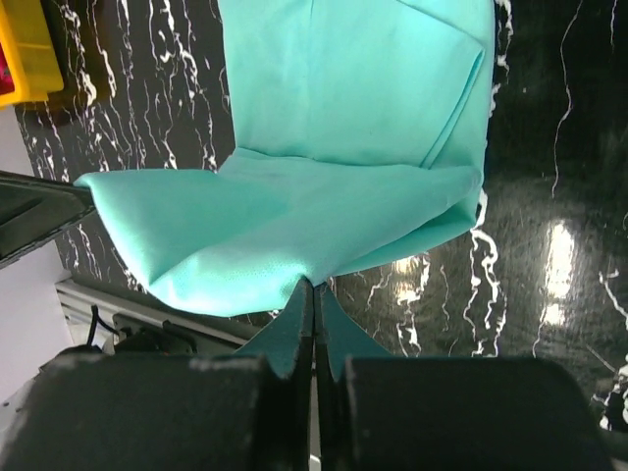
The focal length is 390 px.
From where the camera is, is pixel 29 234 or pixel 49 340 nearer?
pixel 29 234

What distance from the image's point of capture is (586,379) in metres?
0.275

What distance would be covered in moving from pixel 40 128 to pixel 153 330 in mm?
360

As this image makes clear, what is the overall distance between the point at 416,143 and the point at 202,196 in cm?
15.2

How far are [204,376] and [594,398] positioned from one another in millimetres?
338

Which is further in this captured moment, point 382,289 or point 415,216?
point 382,289

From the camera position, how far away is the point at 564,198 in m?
0.248

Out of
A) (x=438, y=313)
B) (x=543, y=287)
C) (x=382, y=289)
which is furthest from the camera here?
(x=382, y=289)

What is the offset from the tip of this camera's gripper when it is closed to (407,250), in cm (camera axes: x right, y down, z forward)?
(5.2, -1.3, 6.4)

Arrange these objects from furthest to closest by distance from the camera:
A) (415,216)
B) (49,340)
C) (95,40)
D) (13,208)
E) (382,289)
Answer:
(49,340) → (95,40) → (382,289) → (13,208) → (415,216)

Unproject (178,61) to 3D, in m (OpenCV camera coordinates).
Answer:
(-0.144, -0.184, 0.392)

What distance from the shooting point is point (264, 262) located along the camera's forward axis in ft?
0.510

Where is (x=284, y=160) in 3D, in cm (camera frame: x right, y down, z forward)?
(-2.9, -6.8, 32.8)

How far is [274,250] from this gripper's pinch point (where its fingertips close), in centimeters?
2.4

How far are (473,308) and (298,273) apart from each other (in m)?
0.210

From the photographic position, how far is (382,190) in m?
0.225

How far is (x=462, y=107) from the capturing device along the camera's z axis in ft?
0.823

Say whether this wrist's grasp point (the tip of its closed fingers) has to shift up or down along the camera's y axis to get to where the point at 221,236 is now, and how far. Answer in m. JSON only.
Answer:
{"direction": "up", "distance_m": 0.021}

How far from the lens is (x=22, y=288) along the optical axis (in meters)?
0.704

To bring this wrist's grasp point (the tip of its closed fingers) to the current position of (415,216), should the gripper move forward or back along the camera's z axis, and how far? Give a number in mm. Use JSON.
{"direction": "forward", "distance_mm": 56}

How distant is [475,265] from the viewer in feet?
0.962

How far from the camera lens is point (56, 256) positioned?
2.356ft

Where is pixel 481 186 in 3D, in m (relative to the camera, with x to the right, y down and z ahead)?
(0.111, -0.036, 0.261)

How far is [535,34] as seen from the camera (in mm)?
230

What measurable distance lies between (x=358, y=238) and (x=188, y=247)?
9.5cm

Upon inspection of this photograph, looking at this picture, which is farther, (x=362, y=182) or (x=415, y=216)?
(x=362, y=182)

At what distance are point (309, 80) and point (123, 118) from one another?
28.8 centimetres
